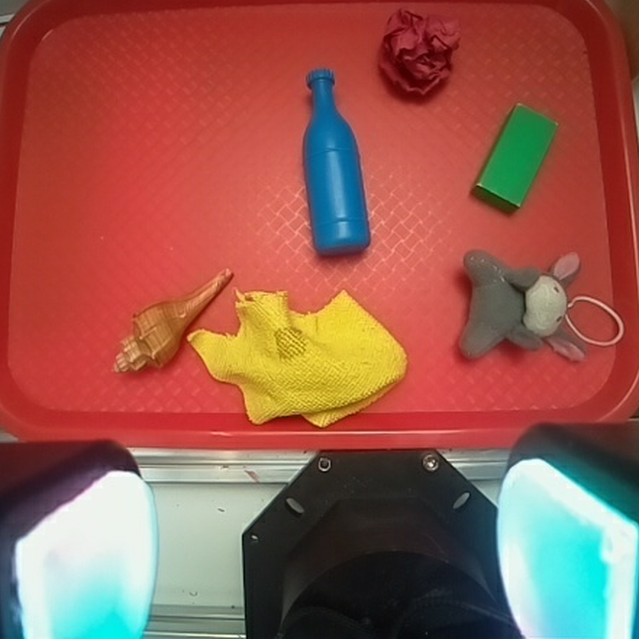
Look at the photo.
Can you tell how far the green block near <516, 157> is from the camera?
approximately 28.5 cm
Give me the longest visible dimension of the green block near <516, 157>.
approximately 6.5 cm
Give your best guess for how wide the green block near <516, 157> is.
approximately 3.1 cm
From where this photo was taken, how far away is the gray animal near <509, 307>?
approximately 26.3 cm
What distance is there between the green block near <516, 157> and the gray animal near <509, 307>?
approximately 9.4 cm
